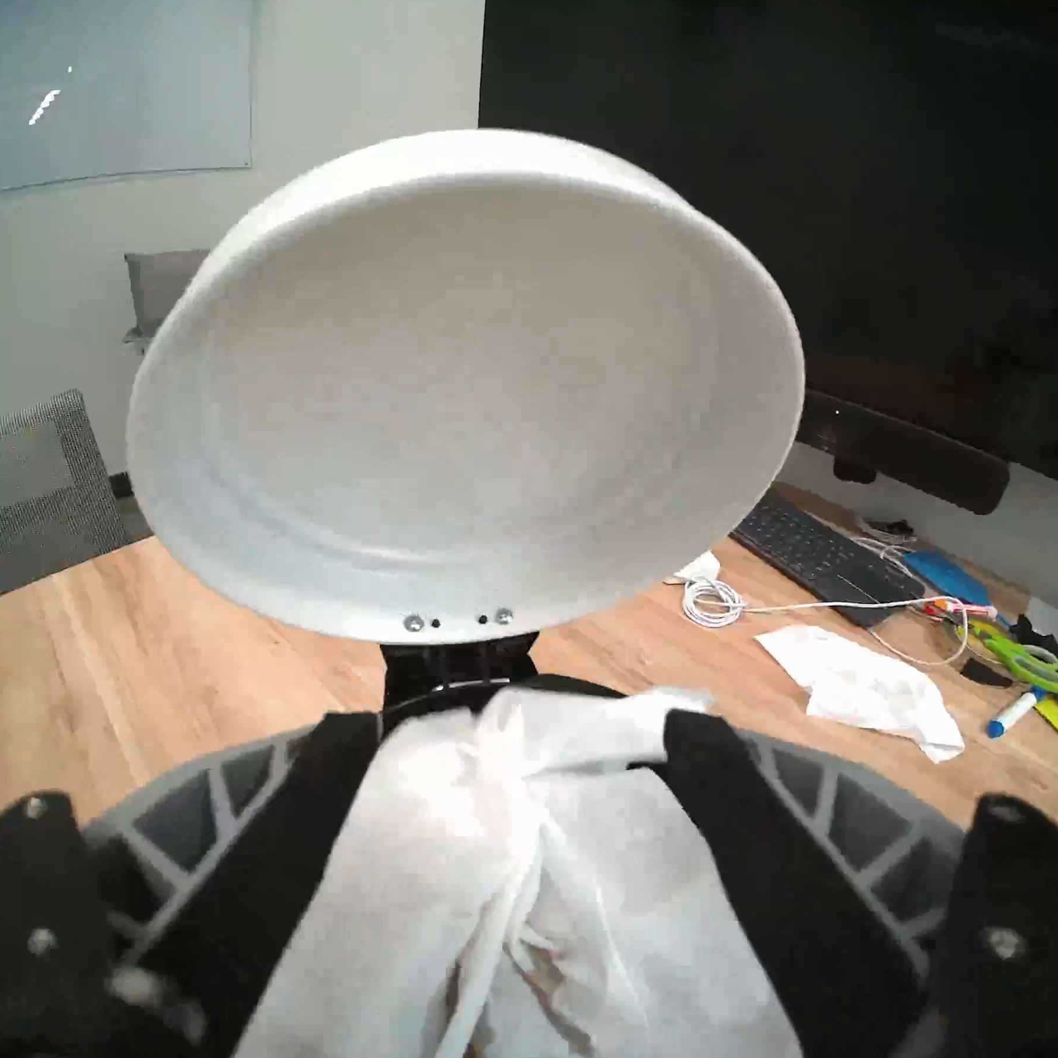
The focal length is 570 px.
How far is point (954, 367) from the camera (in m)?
0.636
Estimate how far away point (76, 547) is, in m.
0.658
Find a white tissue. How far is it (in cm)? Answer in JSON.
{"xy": [862, 687], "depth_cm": 53.9}
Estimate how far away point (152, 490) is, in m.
0.126
